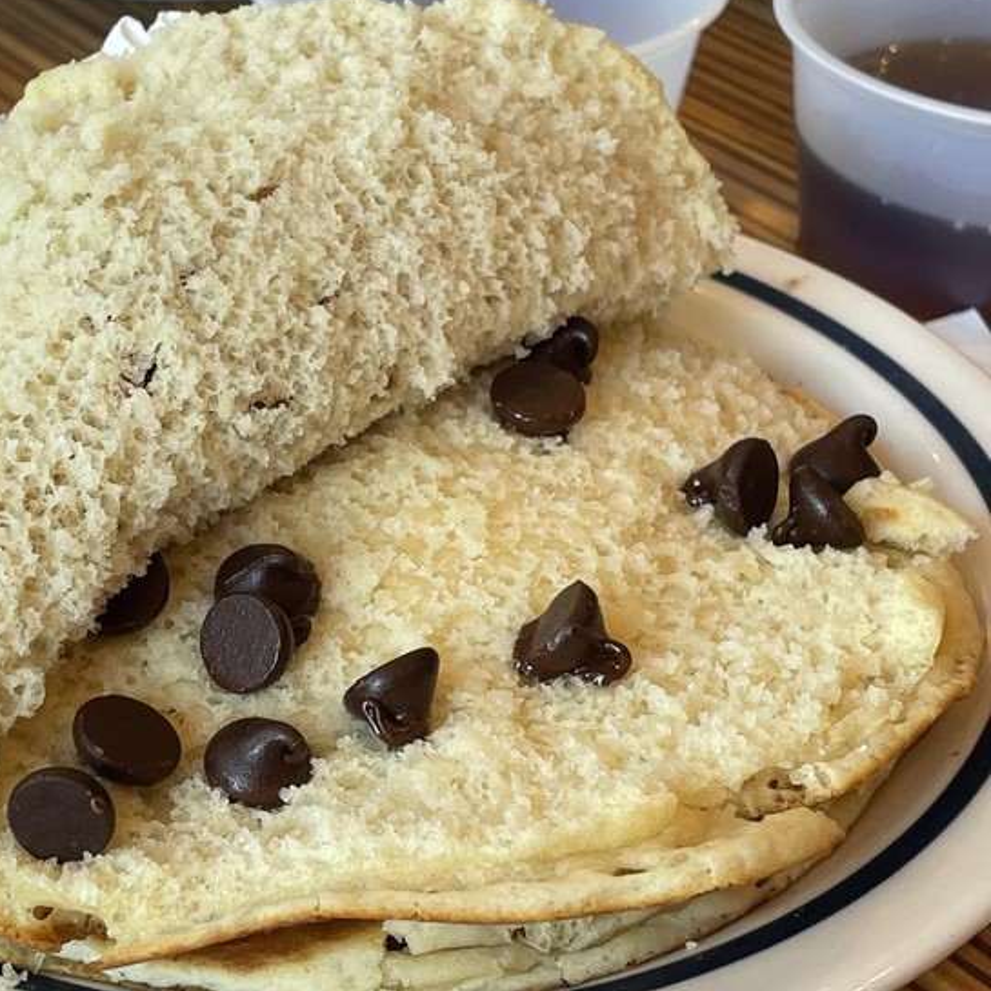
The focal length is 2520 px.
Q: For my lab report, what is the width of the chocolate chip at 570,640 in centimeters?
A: Approx. 1.0 cm.
